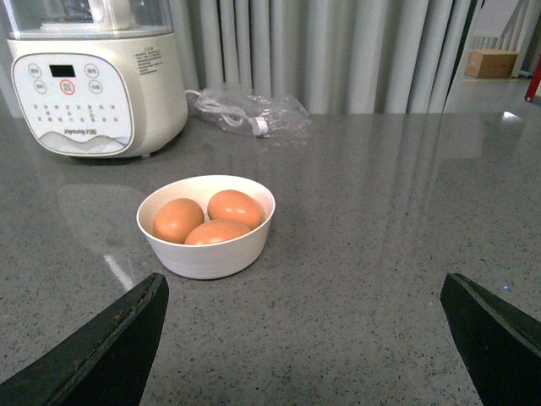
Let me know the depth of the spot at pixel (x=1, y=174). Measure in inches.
18.1 inches
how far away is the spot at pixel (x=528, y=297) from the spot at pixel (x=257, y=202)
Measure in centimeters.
23.0 centimeters
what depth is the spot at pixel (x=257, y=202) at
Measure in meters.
0.315 meters
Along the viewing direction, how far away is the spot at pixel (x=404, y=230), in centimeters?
33.4 centimeters
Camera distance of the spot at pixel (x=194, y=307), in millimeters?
252 millimeters
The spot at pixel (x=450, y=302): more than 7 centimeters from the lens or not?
Yes
